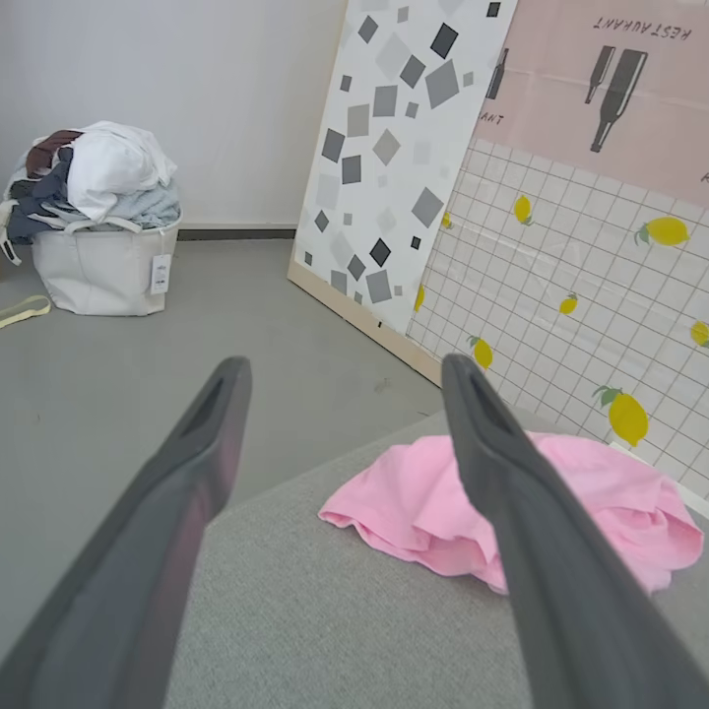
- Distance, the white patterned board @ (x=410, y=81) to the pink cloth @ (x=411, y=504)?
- Roughly 115.0 centimeters.
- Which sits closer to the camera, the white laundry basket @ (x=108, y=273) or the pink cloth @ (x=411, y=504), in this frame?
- It looks like the pink cloth is nearer.
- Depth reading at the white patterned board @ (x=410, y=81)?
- Depth: 119.8 centimeters.
